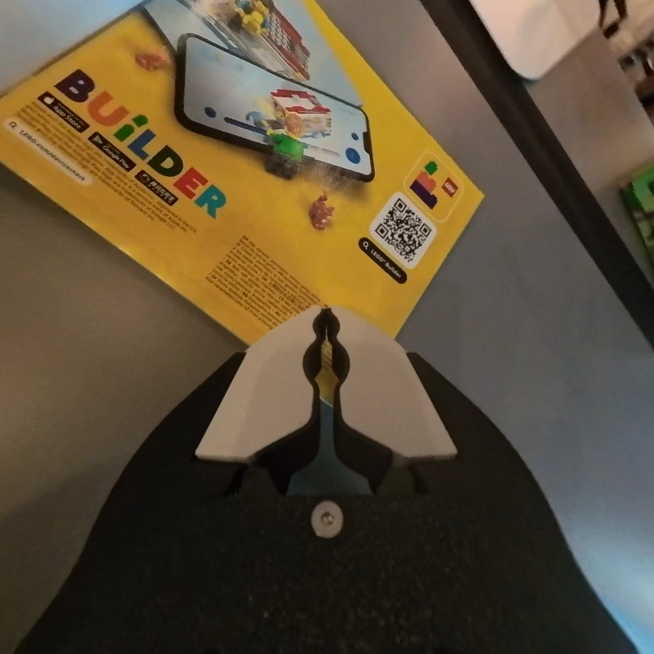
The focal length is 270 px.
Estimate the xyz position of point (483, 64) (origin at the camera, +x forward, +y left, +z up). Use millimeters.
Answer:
(208, -119, 199)

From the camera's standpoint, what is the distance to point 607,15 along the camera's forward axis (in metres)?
1.538

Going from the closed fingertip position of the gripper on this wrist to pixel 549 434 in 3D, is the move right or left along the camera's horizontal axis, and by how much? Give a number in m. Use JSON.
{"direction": "right", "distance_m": 0.162}

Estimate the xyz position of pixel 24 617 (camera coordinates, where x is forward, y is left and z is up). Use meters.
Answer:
(0.103, 0.113, -0.109)

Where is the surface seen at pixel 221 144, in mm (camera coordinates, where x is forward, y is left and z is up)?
(137, 53, 91)

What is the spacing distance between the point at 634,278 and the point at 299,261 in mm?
314

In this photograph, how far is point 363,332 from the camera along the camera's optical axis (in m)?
0.107

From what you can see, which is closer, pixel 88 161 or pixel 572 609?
pixel 572 609

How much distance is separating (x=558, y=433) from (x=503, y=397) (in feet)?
0.194

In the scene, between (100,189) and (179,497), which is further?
(100,189)

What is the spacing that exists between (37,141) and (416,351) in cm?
20.4

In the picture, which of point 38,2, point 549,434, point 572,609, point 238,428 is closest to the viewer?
point 572,609

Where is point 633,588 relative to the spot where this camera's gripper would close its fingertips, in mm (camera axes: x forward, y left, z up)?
(72, -241, -215)

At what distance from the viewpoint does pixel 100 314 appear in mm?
118

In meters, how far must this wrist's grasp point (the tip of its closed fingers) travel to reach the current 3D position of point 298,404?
0.074

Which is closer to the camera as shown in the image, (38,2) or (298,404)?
(298,404)

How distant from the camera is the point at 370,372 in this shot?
88 mm

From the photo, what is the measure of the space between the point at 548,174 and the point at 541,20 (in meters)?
0.133

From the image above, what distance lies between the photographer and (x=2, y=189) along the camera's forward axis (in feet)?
0.363

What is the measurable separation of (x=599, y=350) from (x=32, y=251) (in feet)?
1.203

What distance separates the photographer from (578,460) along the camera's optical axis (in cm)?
20.7

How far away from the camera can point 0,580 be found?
10.1cm

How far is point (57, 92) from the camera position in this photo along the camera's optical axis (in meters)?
0.116

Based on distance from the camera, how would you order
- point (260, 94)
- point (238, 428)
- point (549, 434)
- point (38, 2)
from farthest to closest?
point (549, 434) > point (260, 94) > point (38, 2) > point (238, 428)

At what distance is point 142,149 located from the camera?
0.125 meters

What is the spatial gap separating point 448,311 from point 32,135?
22.1cm

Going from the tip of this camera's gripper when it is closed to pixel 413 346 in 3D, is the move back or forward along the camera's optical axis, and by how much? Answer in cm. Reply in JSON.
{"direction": "forward", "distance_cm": 2.3}
